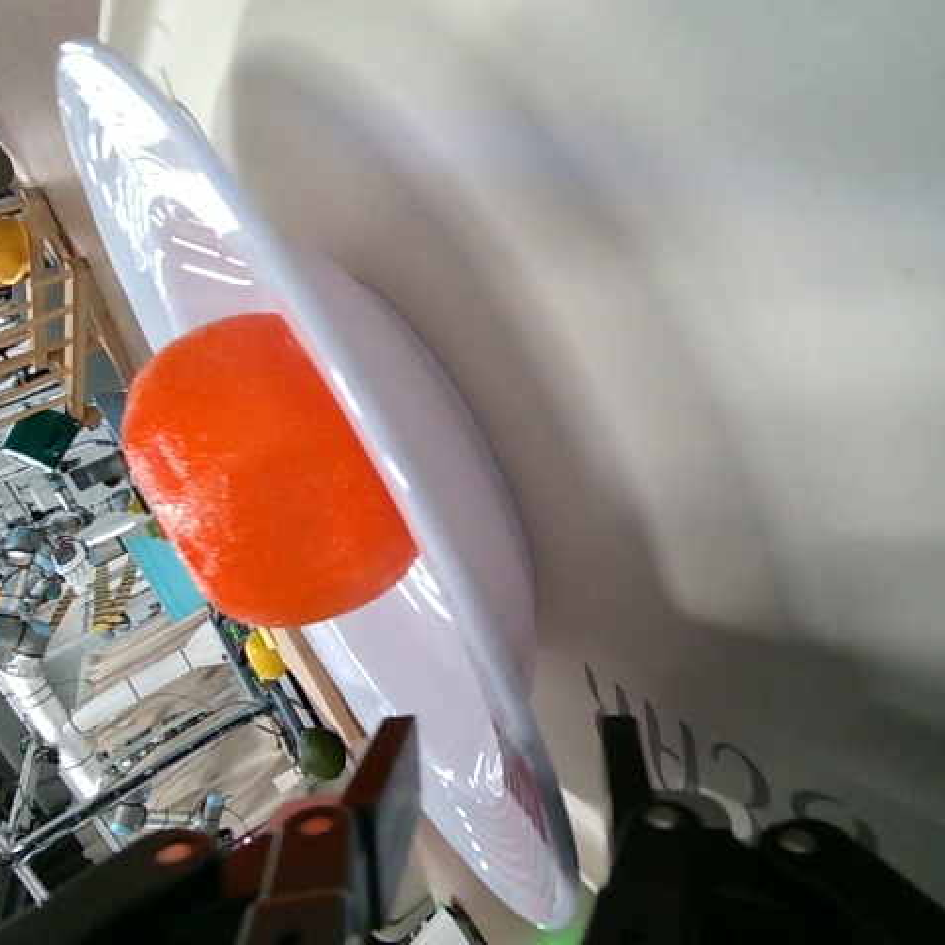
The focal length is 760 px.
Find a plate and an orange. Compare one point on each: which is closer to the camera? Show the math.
Plate: pixel (441, 650), depth ≈ 23.4 cm
Orange: pixel (252, 471), depth ≈ 15.2 cm
Compare the depths: 15.2 < 23.4
Answer: orange
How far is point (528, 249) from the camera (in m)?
0.117
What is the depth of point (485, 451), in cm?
16.3
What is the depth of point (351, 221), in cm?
16.7
